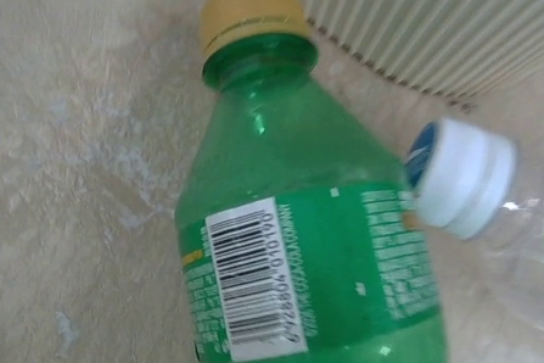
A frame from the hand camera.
Prompt: If the image is rotated 180 degrees, which side of the white cap @ (460, 165) does the bottle @ (319, 335) end up on: right or left?
Response: right

Prompt: With only rightward moves allowed in the camera's view, which of the white cap @ (460, 165) or the bottle @ (319, 335) should be moved to close the gap between them?
Response: the bottle

